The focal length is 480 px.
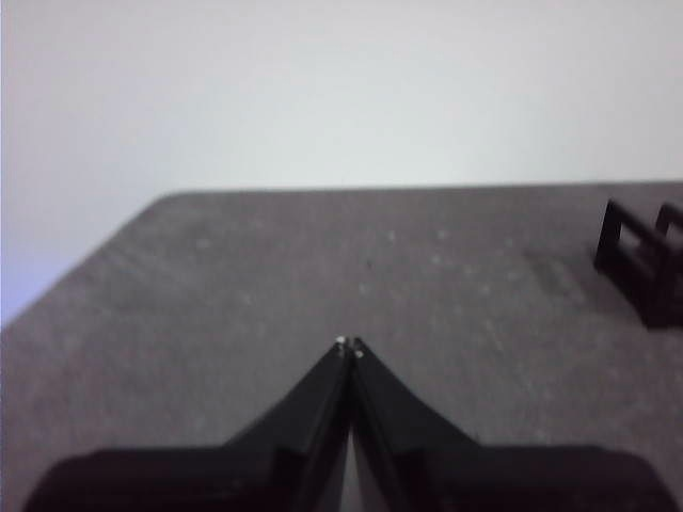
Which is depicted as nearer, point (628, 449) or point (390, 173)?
point (628, 449)

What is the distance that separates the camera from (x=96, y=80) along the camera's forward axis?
735 mm

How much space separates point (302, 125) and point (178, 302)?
0.381 metres

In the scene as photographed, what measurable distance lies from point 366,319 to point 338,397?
0.354 metres

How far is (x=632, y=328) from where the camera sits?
0.431 meters

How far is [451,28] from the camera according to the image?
2.293ft

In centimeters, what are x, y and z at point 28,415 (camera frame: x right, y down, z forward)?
(-23.7, 11.7, 35.8)

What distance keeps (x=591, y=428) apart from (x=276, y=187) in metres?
0.600

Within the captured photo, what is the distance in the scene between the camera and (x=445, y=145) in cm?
77.2

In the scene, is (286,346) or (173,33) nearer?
(286,346)

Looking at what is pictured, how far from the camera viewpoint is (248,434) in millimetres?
83

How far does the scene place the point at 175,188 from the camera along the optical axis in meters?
0.806

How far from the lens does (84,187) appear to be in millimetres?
807

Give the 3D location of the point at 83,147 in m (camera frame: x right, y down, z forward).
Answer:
(-0.425, -0.174, 0.779)

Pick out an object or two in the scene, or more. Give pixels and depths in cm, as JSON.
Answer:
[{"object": "rack", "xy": [640, 257], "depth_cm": 47.0}]

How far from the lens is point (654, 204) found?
693mm

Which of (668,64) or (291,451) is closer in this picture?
(291,451)

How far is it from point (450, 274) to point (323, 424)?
1.499 ft
